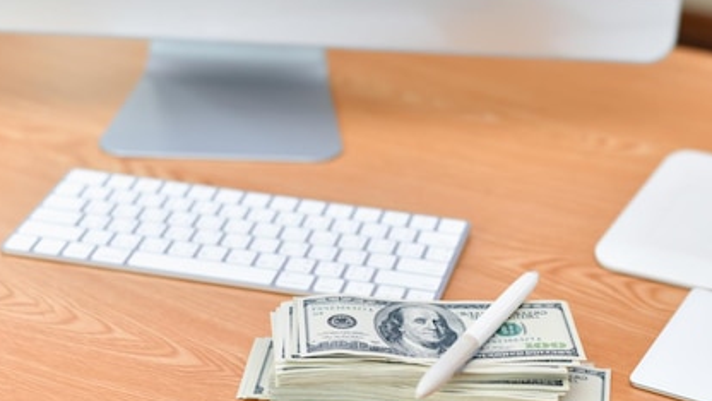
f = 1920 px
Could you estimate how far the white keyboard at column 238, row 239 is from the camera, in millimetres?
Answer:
1215 mm
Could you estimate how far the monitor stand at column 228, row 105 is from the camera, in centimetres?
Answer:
141.1 cm
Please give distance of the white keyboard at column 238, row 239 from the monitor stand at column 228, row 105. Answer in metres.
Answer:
0.226 m
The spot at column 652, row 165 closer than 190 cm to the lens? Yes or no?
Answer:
yes
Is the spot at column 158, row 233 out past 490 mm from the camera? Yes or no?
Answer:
yes
